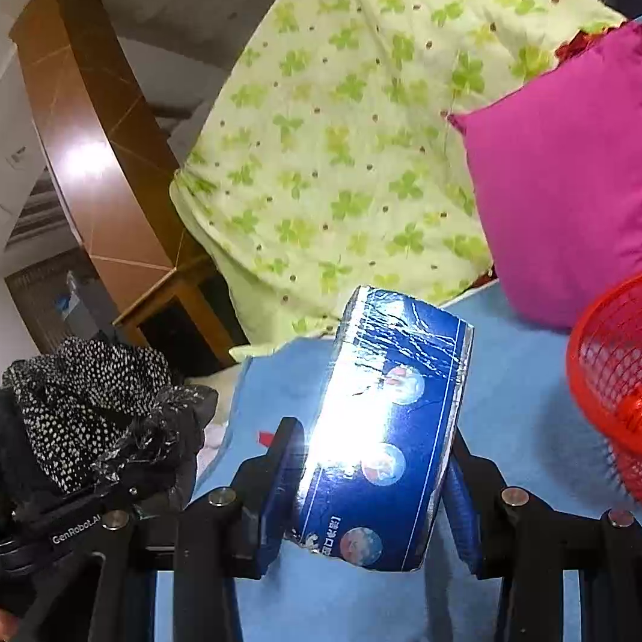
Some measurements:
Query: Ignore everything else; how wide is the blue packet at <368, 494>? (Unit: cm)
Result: About 3.9 cm
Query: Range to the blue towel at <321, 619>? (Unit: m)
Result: About 0.288 m
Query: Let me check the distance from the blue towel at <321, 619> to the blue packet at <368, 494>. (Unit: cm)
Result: About 31.8 cm
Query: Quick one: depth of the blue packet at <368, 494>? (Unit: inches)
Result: About 3.8 in
